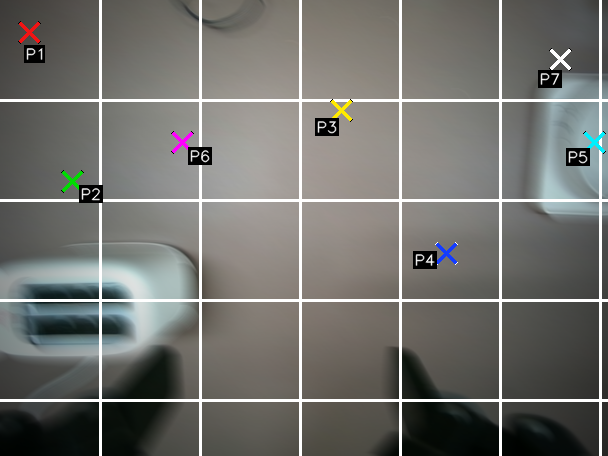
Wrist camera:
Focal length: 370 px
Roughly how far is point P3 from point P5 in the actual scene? 41.0 cm
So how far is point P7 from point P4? 35.7 cm
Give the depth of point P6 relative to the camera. 60.5 cm
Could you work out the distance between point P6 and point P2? 20.0 cm
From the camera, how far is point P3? 59.6 cm
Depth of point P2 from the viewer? 61.4 cm
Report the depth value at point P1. 59.7 cm
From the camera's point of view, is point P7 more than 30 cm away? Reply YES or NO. YES
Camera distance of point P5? 58.8 cm
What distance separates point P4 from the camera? 60.9 cm
